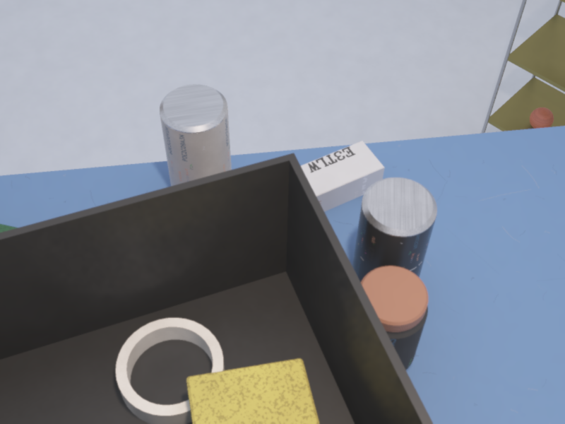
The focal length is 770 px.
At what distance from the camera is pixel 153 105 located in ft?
7.400

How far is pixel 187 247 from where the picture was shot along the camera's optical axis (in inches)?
26.83

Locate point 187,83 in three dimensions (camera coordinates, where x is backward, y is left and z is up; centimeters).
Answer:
(-231.6, 28.5, 38.6)

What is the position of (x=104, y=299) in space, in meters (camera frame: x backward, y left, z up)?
(-0.695, 0.160, -0.079)

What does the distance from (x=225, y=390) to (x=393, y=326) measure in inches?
5.84

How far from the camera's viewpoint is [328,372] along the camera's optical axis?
27.78 inches

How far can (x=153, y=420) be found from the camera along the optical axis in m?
0.665

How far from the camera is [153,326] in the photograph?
2.312 feet

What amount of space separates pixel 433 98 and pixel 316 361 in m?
1.698

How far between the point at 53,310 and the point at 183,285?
119mm

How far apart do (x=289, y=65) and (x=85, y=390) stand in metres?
1.796

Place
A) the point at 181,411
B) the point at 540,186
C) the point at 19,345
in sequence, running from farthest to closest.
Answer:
the point at 540,186
the point at 19,345
the point at 181,411

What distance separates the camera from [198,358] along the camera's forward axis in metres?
0.712

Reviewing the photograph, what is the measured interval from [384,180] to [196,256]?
0.182 m

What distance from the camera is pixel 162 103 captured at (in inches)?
29.44

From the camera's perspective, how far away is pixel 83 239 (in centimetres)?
62.2

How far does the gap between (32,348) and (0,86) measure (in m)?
1.767

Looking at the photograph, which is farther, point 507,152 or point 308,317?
point 507,152

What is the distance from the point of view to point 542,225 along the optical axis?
81.6 cm

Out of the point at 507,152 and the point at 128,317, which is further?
the point at 507,152

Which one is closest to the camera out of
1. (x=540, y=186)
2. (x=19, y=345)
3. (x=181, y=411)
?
(x=181, y=411)

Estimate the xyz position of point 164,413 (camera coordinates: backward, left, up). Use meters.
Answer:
(-0.654, 0.100, -0.170)

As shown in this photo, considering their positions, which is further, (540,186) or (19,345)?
(540,186)
